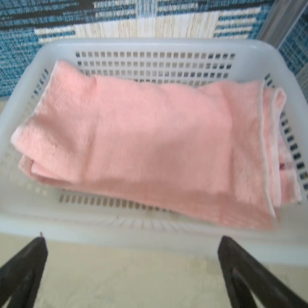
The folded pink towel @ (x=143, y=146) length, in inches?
12.3 inches.

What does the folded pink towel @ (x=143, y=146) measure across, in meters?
Probably around 0.185 meters.

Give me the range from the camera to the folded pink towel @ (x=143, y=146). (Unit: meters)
Approximately 0.263 meters.

